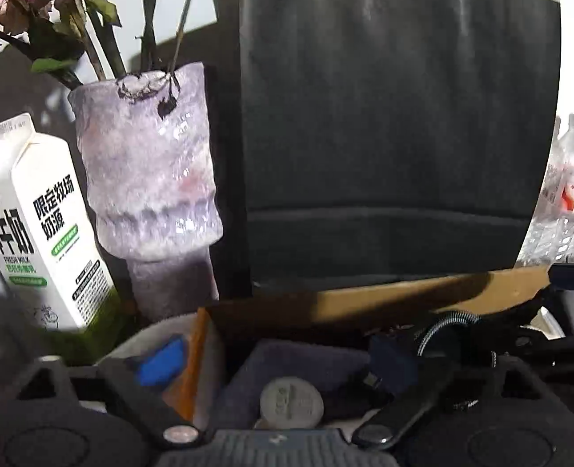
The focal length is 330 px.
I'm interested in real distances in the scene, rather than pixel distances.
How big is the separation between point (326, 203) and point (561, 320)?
0.241 m

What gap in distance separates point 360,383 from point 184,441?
0.550ft

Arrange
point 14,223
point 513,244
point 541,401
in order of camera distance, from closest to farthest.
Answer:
point 541,401
point 14,223
point 513,244

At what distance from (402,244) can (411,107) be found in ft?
0.362

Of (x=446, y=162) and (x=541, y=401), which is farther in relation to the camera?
(x=446, y=162)

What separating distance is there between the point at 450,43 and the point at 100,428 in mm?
274

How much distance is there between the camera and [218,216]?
274 millimetres

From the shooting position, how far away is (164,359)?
0.381 feet

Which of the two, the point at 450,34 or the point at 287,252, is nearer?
the point at 450,34

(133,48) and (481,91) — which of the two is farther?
(133,48)

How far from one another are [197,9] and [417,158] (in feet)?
0.786

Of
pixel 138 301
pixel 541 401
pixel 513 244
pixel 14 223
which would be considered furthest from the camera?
pixel 138 301

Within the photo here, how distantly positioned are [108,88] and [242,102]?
93mm

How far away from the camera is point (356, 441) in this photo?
5.6cm

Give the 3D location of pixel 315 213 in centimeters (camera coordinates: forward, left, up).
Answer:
(25.2, -2.2, 1.5)

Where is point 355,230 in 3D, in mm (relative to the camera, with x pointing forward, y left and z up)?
(259, -54, 2)

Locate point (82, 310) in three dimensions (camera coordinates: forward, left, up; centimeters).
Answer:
(24.0, 17.6, -6.3)

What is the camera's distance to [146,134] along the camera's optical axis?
0.681ft

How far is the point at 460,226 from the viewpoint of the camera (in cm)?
25.3

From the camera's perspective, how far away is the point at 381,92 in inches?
8.34

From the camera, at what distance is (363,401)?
183 mm

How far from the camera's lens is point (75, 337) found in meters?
0.241

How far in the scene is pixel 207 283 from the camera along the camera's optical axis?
0.303 metres
